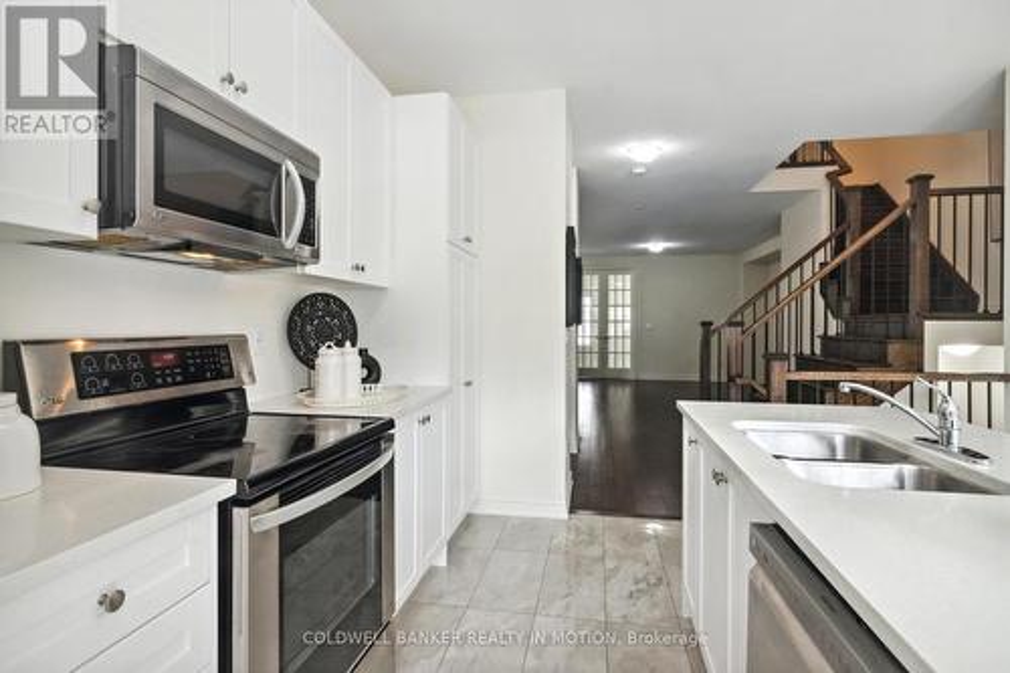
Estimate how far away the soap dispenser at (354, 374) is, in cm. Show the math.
Endpoints: (349, 341), (350, 400)
Real size ≈ 23.7 cm
Size in the image = √((350 − 349)² + (400 − 341)²) = 59 px
Focal length ≈ 510 px
Distance = focal length × real size / size in the image = 510 × 23.7 / 59 = 204.9 cm
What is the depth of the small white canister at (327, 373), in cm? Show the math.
Endpoints: (328, 342), (327, 403)
Real size ≈ 24.1 cm
Size in the image = √((328 − 327)² + (403 − 342)²) = 61 px
Distance = focal length × real size / size in the image = 510 × 24.1 / 61 = 201.5 cm
